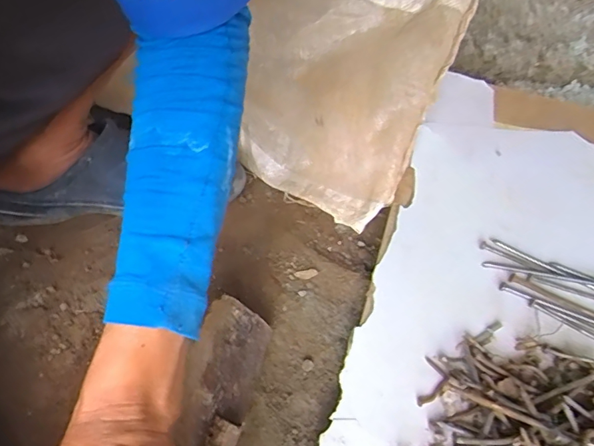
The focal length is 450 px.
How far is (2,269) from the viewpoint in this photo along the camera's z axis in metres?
0.391

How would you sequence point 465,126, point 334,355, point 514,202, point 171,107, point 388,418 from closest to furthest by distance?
point 171,107 < point 388,418 < point 334,355 < point 514,202 < point 465,126

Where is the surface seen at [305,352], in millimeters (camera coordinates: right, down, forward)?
(6, 103, 365)

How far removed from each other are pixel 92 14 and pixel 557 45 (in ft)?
2.378

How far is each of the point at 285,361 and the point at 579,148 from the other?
429 millimetres

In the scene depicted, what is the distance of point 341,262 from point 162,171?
0.228 metres

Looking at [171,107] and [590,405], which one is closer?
[171,107]

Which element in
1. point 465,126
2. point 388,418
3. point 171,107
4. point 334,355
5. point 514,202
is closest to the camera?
point 171,107

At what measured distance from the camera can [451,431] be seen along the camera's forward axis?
320mm

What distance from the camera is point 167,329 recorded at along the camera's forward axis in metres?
0.241

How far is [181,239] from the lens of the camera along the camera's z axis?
0.250 metres

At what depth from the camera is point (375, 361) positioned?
352mm

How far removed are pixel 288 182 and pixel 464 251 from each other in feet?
0.644

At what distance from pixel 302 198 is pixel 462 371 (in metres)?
0.232

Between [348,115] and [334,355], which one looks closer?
[334,355]

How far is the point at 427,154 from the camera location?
543mm

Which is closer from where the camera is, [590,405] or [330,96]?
[590,405]

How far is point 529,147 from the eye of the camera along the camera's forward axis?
1.760ft

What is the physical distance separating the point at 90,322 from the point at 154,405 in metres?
0.147

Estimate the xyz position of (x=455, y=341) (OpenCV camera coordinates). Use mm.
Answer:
(124, 94, 370)

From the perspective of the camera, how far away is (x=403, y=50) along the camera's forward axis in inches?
19.92

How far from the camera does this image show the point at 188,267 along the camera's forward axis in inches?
9.96

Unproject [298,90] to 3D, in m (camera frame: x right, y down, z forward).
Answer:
(0.002, -0.159, 0.549)
